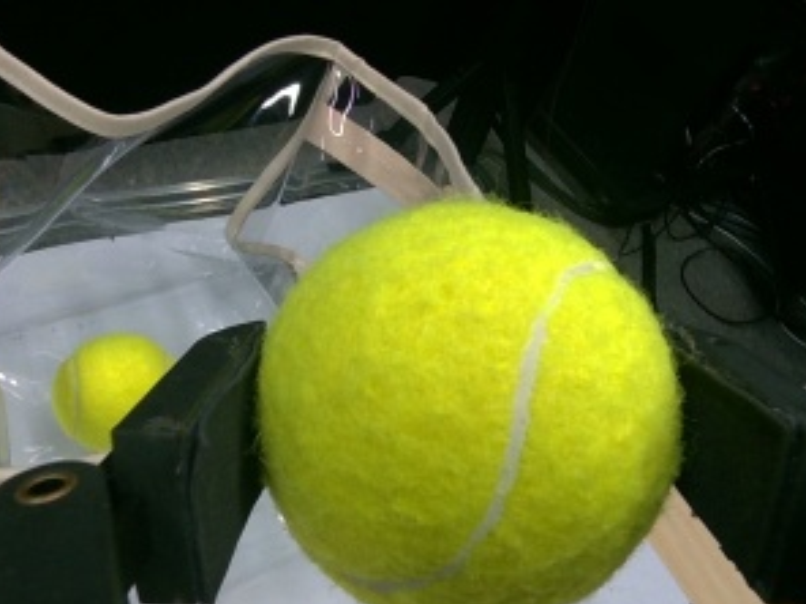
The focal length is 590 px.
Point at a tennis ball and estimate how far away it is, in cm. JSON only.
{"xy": [469, 384], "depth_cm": 6.9}
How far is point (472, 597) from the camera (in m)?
0.075
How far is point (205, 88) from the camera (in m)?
0.280
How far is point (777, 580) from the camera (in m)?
0.071
